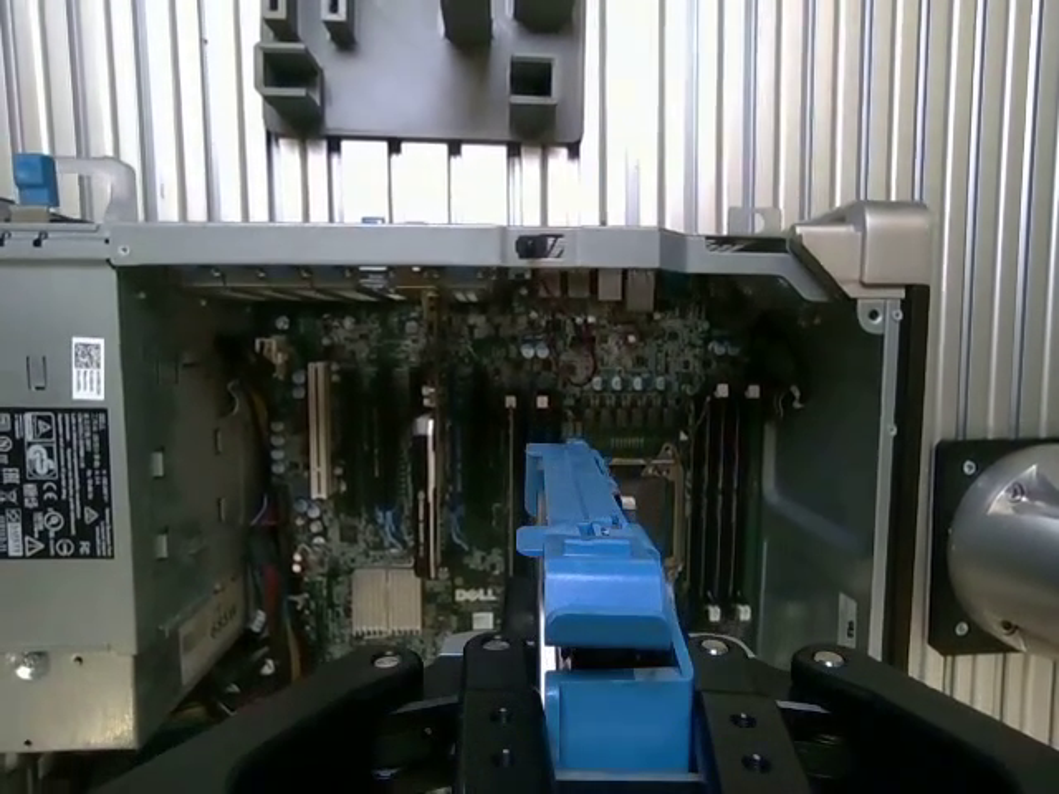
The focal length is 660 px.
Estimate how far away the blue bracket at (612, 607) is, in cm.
11.1
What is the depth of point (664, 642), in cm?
10.8
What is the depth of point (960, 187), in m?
0.457
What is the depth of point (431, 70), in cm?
42.6
